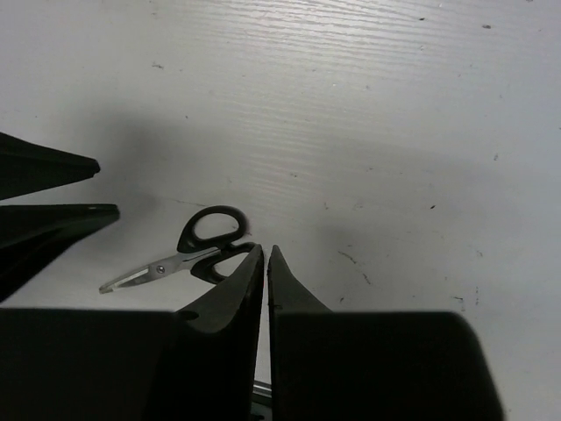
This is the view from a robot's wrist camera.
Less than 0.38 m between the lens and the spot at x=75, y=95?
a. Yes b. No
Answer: a. Yes
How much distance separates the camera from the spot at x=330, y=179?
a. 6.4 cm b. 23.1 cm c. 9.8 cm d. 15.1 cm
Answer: b. 23.1 cm
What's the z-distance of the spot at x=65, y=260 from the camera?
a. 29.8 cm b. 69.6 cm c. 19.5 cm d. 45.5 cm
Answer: a. 29.8 cm
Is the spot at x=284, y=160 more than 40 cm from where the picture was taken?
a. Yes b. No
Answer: b. No
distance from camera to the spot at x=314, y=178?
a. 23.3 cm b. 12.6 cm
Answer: a. 23.3 cm
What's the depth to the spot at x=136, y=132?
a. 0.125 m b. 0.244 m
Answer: b. 0.244 m
